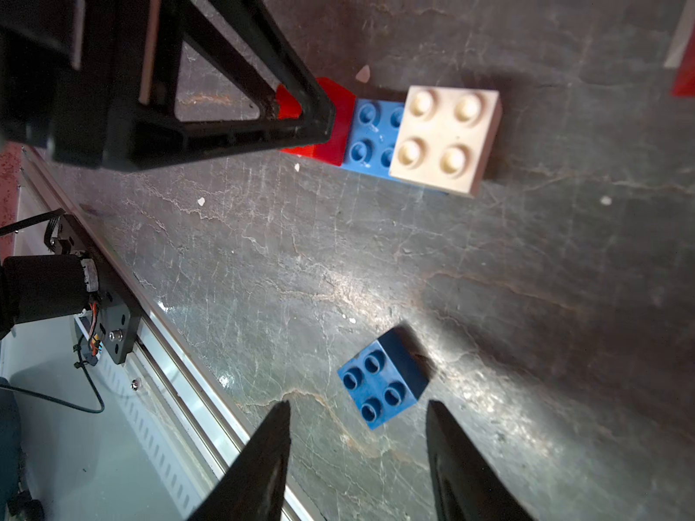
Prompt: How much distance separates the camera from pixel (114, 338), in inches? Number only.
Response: 11.9

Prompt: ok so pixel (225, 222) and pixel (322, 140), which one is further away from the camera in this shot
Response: pixel (225, 222)

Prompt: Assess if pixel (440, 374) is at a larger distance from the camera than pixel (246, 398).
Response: no

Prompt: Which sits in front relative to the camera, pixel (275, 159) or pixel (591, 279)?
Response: pixel (591, 279)

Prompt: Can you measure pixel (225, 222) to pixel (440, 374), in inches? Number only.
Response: 7.1

